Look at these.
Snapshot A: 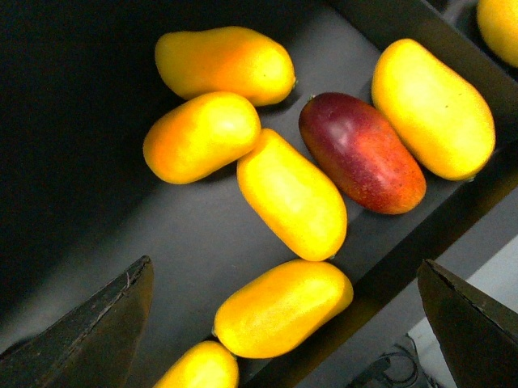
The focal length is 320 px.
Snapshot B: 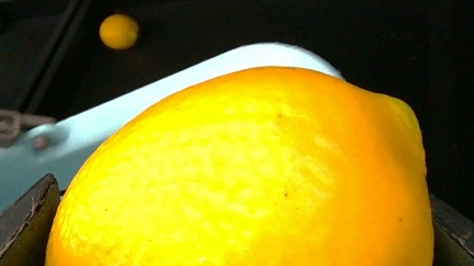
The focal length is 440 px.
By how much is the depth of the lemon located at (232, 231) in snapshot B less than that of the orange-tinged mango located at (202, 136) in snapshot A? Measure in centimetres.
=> 16.3 cm
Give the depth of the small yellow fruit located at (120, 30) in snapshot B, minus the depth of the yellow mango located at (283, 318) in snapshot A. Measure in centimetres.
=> 58.8 cm
